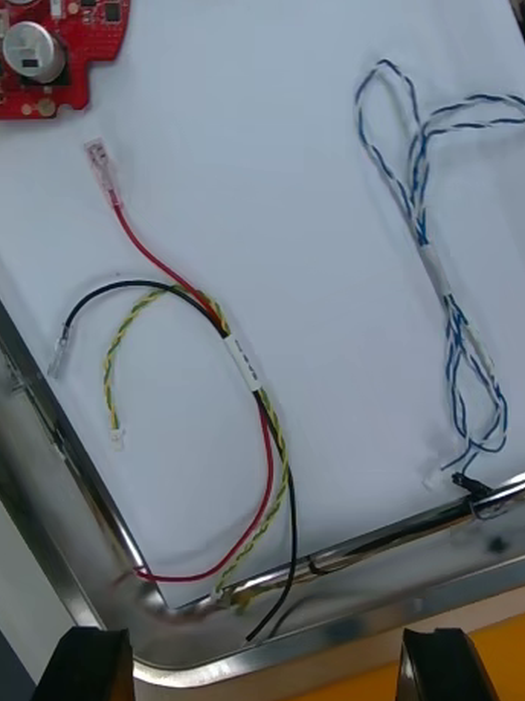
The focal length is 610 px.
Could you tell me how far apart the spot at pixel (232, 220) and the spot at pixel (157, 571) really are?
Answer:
The distance is about 0.153 meters.
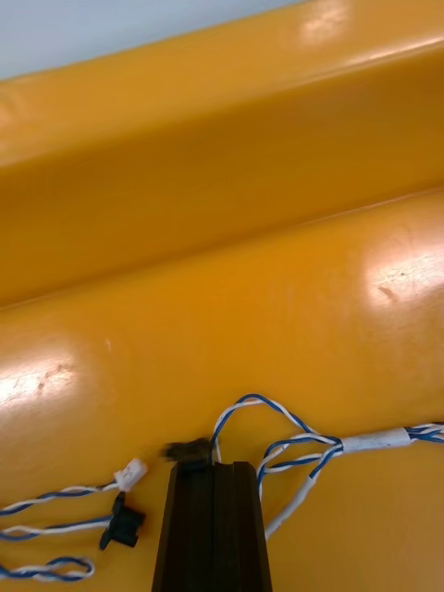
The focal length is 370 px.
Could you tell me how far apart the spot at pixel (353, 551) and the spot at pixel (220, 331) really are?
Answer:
The distance is about 0.076 meters.
